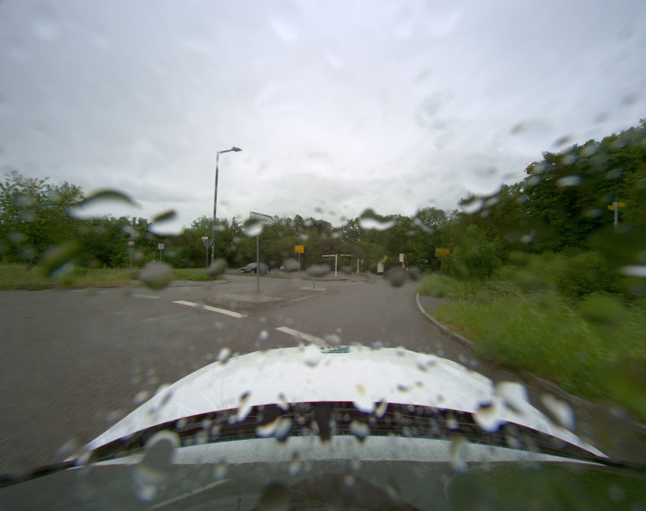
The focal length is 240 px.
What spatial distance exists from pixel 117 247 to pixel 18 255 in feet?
40.6

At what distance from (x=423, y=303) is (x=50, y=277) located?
15.1 metres

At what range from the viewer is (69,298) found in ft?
24.9

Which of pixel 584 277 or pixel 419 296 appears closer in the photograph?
pixel 584 277

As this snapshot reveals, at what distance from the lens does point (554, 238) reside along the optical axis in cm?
2672

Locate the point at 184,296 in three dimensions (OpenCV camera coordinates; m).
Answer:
(-4.93, 1.43, 8.33)

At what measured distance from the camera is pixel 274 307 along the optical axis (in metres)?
6.99

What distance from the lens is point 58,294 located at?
833cm

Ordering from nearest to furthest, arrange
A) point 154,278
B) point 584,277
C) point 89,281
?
point 584,277 < point 89,281 < point 154,278

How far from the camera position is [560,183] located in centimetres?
2811

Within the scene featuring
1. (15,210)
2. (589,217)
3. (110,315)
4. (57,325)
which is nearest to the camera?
(57,325)

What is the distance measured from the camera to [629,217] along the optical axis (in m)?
9.08

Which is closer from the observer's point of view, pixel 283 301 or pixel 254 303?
pixel 254 303

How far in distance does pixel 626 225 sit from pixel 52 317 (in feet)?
55.7

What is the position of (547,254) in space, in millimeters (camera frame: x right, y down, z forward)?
(21900, 33, 24022)

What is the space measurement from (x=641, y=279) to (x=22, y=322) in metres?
13.6

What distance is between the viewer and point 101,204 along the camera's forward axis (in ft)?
187

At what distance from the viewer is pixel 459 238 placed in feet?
56.2

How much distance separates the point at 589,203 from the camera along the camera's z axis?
24630 millimetres

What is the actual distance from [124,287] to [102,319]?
6.30 m

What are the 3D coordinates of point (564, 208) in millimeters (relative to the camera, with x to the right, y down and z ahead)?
(26254, -4960, 26740)

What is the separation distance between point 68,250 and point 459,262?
4389 cm

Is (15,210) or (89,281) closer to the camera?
(89,281)
